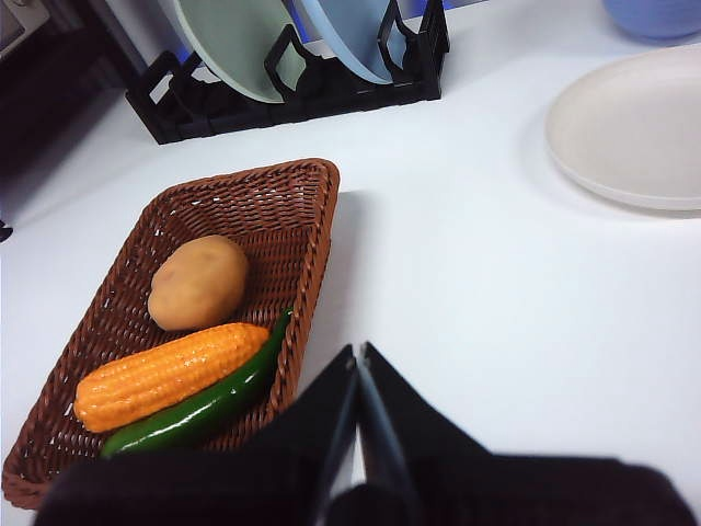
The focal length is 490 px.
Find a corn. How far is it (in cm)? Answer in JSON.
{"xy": [149, 380], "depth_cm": 33.3}
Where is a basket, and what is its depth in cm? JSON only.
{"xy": [274, 208], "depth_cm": 46.2}
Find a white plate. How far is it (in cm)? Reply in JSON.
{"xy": [624, 126], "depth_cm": 43.0}
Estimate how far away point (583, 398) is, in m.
0.296
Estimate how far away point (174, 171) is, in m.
0.641
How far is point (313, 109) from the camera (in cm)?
61.1
